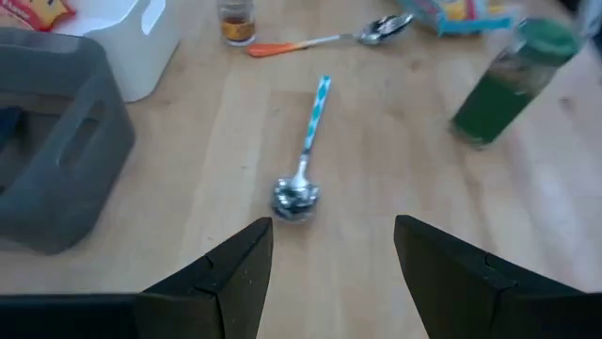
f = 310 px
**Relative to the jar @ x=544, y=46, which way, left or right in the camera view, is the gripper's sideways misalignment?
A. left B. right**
A

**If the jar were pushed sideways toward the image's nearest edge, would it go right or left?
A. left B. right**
B

